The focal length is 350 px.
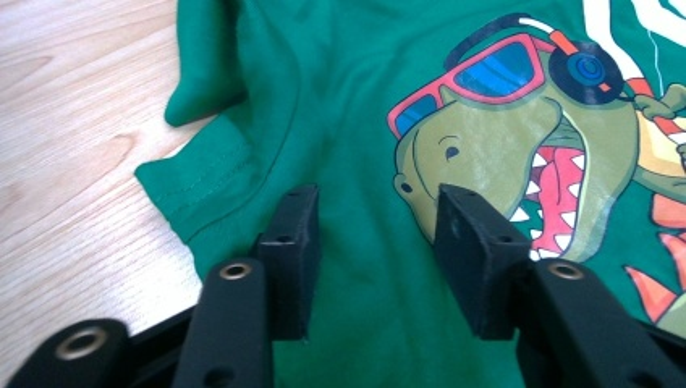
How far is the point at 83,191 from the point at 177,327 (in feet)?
0.286

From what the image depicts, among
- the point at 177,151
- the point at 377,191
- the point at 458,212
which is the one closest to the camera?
the point at 458,212

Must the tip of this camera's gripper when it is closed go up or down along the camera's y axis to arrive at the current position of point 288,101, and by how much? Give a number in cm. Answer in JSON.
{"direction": "up", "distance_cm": 3.9}

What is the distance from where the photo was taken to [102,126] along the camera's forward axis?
0.443ft

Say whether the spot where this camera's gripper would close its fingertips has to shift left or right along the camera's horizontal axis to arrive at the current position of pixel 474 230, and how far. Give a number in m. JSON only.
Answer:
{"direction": "right", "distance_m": 0.018}

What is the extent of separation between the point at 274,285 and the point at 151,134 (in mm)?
94

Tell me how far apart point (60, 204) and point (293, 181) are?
85 millimetres

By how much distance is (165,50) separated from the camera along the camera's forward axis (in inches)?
6.00

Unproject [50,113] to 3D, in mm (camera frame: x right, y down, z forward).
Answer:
(-116, -32, 139)

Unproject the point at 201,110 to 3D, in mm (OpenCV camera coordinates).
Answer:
(-50, -29, 124)

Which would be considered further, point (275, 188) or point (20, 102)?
point (20, 102)

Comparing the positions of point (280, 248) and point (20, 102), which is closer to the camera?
point (280, 248)

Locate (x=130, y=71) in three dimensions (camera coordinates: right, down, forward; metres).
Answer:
(-0.090, -0.052, 0.147)

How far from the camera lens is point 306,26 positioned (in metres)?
0.146

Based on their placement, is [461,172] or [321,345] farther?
[461,172]

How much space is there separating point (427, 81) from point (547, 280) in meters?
0.087

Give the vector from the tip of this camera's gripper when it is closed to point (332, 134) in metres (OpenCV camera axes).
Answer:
(-0.014, -0.026, 0.005)

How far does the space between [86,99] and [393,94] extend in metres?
0.124

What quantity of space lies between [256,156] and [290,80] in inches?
1.38

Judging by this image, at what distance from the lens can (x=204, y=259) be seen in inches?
3.90

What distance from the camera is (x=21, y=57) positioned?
0.153 meters

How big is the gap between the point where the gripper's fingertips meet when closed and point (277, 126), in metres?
0.043

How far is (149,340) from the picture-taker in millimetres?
63

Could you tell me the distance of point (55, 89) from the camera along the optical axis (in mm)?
144

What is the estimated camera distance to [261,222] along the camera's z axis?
98 mm

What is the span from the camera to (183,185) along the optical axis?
10.5 cm

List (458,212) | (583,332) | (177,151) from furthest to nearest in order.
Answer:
(177,151)
(458,212)
(583,332)
